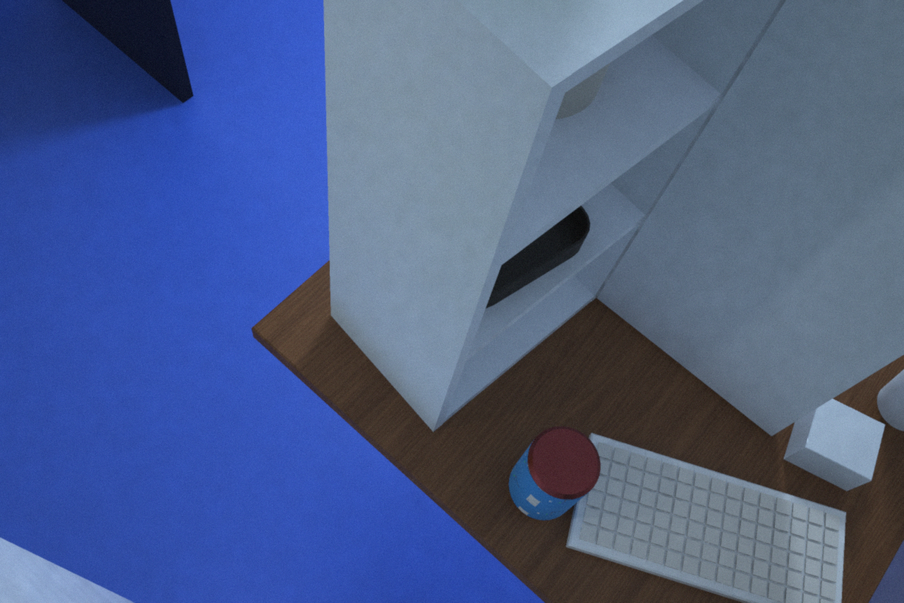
- From where the camera stands, is the spot at <605, 275> or the can at pixel <554, 473> closer?
- the can at pixel <554, 473>
- From where the camera stands, is the spot at <863, 235> or the keyboard at pixel <708, 529> closer?
- the spot at <863, 235>
- From where the camera stands, is the spot at <261, 72> or the spot at <405, 425> closer?
- the spot at <405, 425>
- From where the camera stands, is the spot at <891, 345> or the spot at <339, 400> closer?
- the spot at <891, 345>
